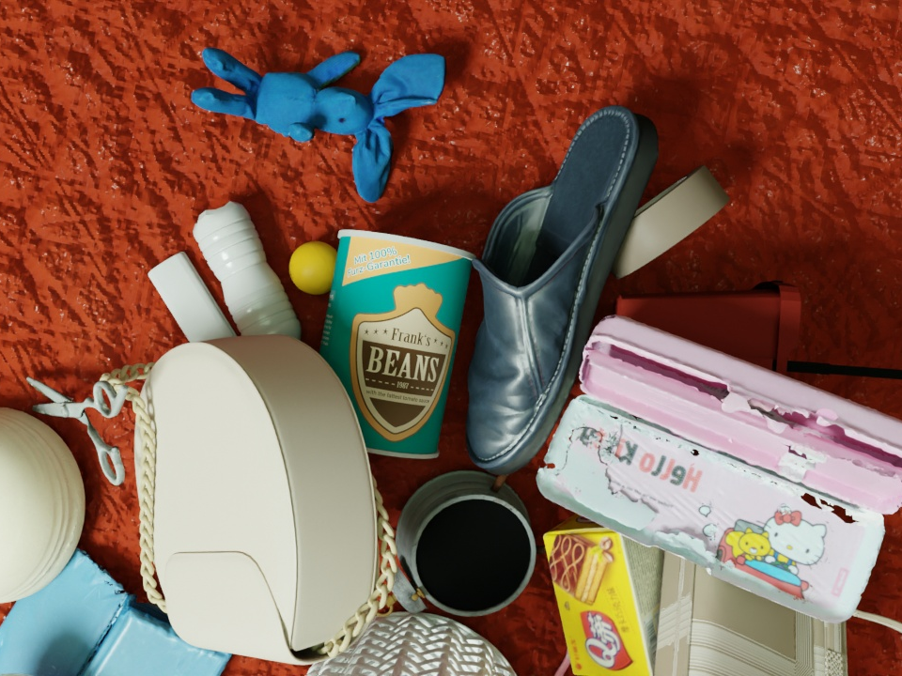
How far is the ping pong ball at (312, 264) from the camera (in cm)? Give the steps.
Opposite edges: (313, 241), (313, 295)
Physical size across the line of sight ~ 4.0 cm
Size in pixels = 295 - 241 = 54 px
Focal length ~ 860 px
Distance from the camera = focal length * physical size / size in pixels = 860 * 4.0 / 54 = 63.7 cm
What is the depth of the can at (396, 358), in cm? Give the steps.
Opposite edges: (407, 237), (371, 453)
Physical size across the line of sight ~ 15.7 cm
Size in pixels = sqrt((407 - 371)**2 + (453 - 237)**2) = 219 px
Distance from the camera = focal length * physical size / size in pixels = 860 * 15.7 / 219 = 61.7 cm
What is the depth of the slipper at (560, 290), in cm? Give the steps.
Opposite edges: (614, 104), (479, 467)
Physical size across the line of sight ~ 26.6 cm
Size in pixels = sqrt((614 - 479)**2 + (467 - 104)**2) = 387 px
Distance from the camera = focal length * physical size / size in pixels = 860 * 26.6 / 387 = 59.1 cm
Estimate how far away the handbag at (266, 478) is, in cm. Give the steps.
Opposite edges: (220, 339), (291, 664)
Physical size across the line of sight ~ 22.0 cm
Size in pixels = sqrt((291 - 220)**2 + (664 - 339)**2) = 333 px
Distance from the camera = focal length * physical size / size in pixels = 860 * 22.0 / 333 = 56.8 cm
